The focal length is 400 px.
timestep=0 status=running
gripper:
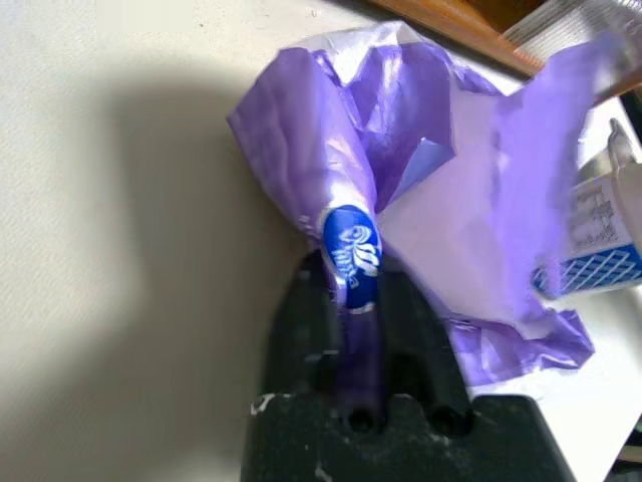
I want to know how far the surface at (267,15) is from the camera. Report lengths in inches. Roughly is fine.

~6 in

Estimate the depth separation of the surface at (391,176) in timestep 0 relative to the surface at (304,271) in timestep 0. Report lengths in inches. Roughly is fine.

~1 in

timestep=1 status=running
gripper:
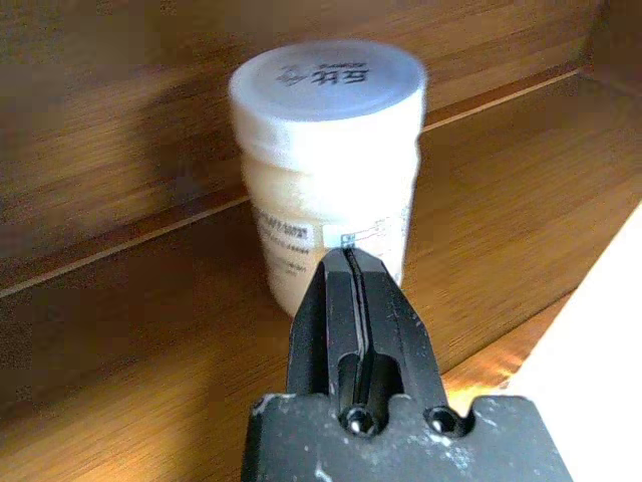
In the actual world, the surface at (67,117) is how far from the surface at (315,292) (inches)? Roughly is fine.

~6 in

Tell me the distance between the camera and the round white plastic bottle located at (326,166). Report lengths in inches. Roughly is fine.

~5 in

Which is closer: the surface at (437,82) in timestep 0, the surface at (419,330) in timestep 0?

the surface at (419,330) in timestep 0

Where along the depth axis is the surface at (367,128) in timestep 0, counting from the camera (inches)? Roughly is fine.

~5 in

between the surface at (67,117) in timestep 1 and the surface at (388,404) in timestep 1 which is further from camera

the surface at (67,117) in timestep 1

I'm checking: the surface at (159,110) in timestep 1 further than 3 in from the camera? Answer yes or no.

yes

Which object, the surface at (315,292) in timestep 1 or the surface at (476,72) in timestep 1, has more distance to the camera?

the surface at (476,72) in timestep 1

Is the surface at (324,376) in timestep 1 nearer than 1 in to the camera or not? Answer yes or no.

no

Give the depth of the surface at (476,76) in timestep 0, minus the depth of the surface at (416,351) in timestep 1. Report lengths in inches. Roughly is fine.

2 in

